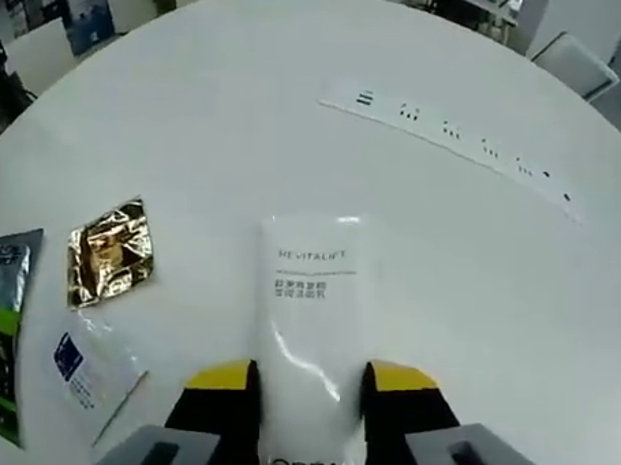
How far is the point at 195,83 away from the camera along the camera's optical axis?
0.250m

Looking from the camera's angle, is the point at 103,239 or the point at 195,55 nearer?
the point at 103,239

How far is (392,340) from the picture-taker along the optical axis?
0.445ft

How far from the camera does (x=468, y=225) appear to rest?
0.178 m

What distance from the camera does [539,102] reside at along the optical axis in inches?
12.92

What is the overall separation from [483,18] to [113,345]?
11.107ft

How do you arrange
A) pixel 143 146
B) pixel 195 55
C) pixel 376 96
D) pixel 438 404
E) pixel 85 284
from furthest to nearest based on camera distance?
pixel 195 55
pixel 376 96
pixel 143 146
pixel 85 284
pixel 438 404

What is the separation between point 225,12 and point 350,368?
22.73 inches

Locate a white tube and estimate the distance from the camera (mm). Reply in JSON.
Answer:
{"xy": [315, 362], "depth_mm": 109}

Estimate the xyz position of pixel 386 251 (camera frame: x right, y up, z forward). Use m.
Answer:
(0.044, -0.011, 0.162)

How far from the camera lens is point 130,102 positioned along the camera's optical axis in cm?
23.4

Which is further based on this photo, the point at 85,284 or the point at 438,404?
the point at 85,284

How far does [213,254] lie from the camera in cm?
15.4

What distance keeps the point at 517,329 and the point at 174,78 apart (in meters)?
0.381

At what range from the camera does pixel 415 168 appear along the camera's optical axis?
7.92 inches

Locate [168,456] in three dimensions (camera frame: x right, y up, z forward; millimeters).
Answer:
(-33, -51, 45)

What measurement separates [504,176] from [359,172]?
0.452ft

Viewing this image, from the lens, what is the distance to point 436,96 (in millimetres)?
268
